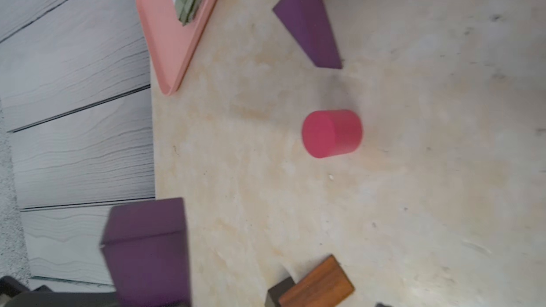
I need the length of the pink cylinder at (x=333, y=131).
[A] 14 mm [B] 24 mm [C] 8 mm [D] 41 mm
[D] 41 mm
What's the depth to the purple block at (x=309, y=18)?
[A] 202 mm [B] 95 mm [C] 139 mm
[A] 202 mm
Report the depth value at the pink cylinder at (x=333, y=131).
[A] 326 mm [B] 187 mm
[B] 187 mm
